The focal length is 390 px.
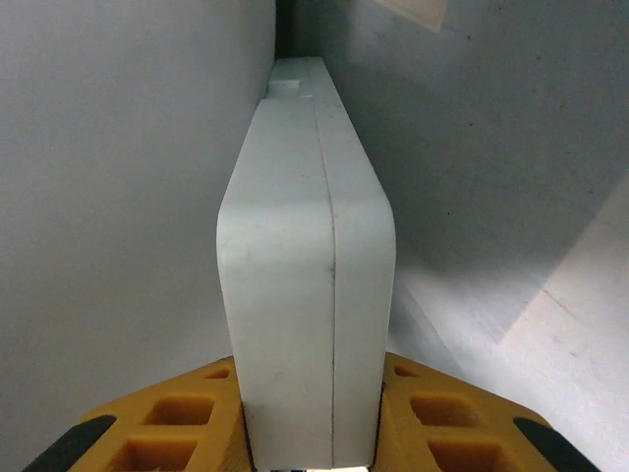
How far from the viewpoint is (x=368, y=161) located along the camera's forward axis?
72 mm

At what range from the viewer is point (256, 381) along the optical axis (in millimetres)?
67

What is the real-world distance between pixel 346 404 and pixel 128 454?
0.037m

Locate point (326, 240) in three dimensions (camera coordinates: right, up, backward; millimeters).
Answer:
(2, -1, -57)

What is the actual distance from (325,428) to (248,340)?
26 millimetres

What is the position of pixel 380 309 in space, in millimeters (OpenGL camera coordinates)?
(10, -12, -62)

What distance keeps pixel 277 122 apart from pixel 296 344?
5.5cm

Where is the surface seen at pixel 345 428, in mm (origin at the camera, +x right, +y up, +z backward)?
(6, -37, -74)

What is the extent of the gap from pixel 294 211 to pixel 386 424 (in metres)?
0.041

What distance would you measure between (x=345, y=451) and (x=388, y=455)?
0.58 inches

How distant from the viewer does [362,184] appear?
0.063 metres

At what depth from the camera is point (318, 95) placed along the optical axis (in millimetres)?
117

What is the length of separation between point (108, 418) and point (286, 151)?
0.057 m

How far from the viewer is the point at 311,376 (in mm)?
67

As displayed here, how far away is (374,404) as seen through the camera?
0.235 ft

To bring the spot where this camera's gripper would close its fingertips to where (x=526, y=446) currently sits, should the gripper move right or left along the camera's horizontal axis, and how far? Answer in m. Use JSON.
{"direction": "right", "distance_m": 0.030}

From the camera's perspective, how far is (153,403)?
2.69 inches

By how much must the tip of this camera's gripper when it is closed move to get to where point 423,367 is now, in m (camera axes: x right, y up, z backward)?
(0.022, 0.007, 0.011)

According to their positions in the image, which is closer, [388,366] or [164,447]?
[164,447]

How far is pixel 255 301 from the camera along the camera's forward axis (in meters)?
0.060

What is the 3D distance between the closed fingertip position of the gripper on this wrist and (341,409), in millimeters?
23

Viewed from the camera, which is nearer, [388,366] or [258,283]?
[258,283]

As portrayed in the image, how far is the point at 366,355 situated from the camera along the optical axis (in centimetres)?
6.6
